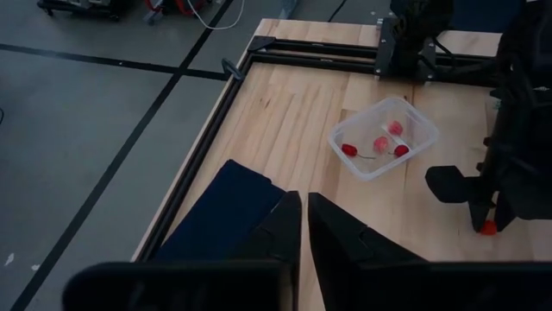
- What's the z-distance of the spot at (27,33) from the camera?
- 2700mm
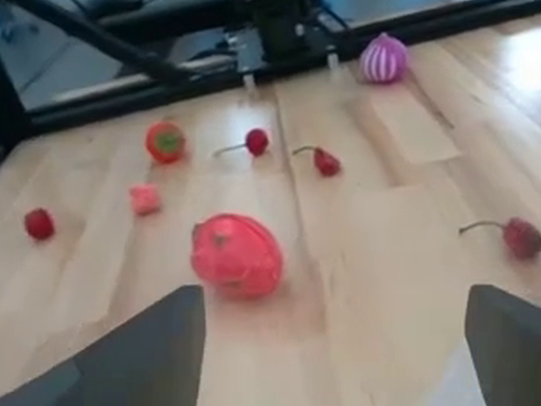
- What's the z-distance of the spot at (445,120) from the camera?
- 506mm
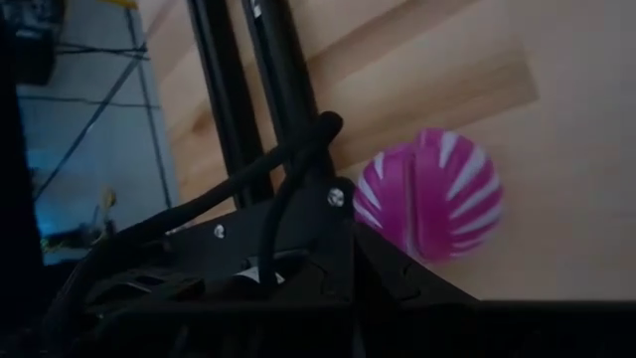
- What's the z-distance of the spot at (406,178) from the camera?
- 123mm
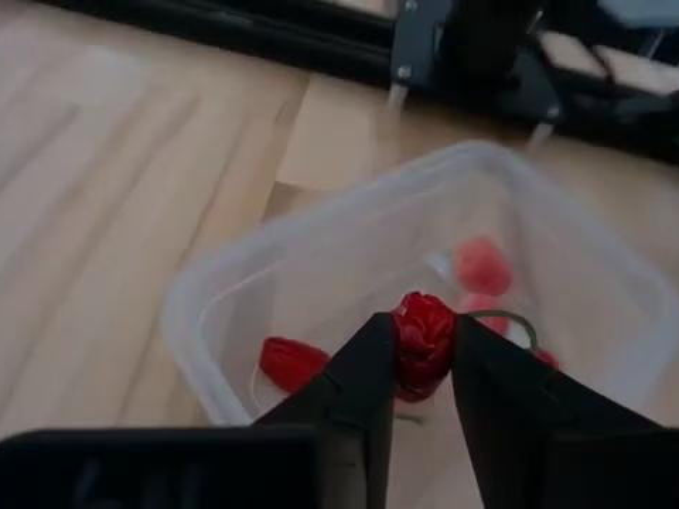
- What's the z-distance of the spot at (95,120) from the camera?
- 266mm
